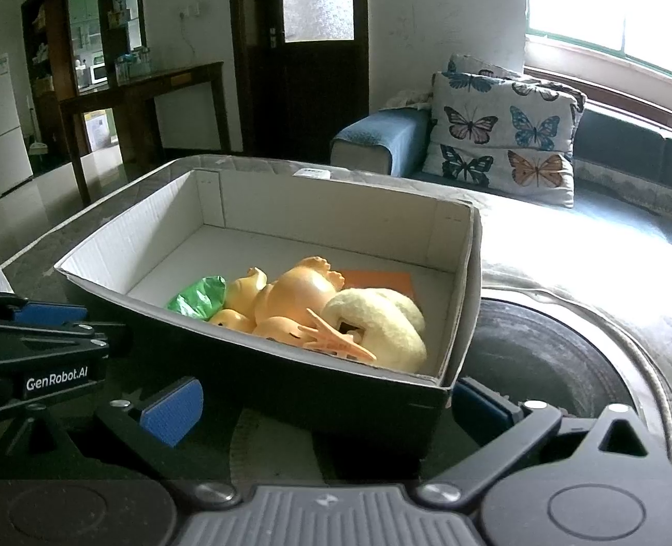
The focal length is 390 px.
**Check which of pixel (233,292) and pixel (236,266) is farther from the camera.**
pixel (236,266)

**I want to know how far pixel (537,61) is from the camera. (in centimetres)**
187.1

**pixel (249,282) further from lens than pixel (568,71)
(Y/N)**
N

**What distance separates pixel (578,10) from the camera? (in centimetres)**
165.7

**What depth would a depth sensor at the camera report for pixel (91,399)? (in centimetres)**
21.8

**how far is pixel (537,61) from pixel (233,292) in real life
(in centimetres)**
245.5

